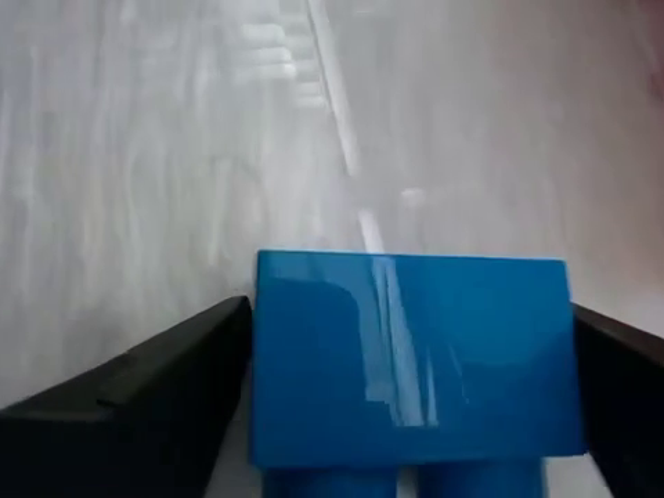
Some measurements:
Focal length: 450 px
**The spot at 302,266 nearer to the lens than the spot at 289,114?**
Yes

**Would you say the spot at 400,458 lies more than 7in from where the camera is?**
No

**Which is farther out, the spot at 650,90 or the spot at 392,338?**
The spot at 650,90

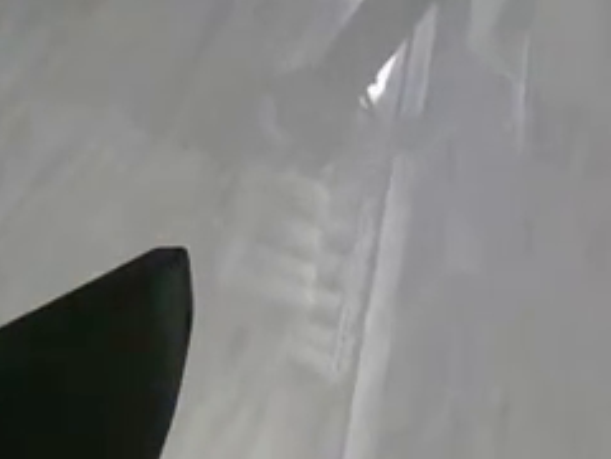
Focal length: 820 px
**The spot at 495,176 nearer to the lens than the spot at 46,161?**
No

**Would you say the spot at 308,265 lies more than 3.7in from where the camera is?**
Yes

**Which is farther out, the spot at 188,145 or the spot at 44,267?**
The spot at 188,145

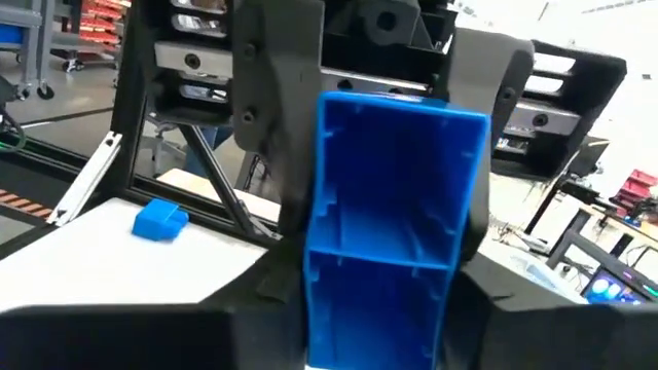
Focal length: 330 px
**The spot at 640,23 nearer to the lens than the spot at 24,202?**
No

**Would you say the spot at 490,109 lies more than 10in from where the camera is?**
No

**Which is farther out, the spot at 273,223 or the spot at 155,301?**
The spot at 273,223

